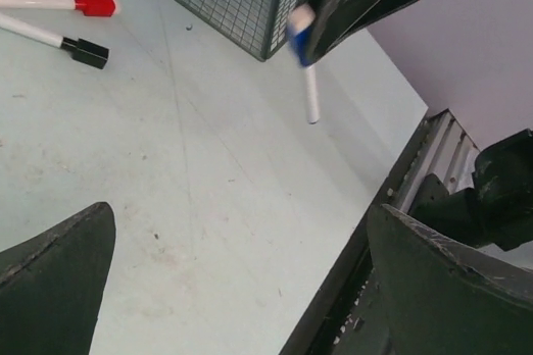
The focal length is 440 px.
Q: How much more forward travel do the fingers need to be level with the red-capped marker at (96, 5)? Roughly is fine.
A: Around 0.23m
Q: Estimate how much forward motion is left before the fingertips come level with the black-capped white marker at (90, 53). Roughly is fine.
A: Around 0.18m
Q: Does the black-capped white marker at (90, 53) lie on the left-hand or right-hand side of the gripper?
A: Left
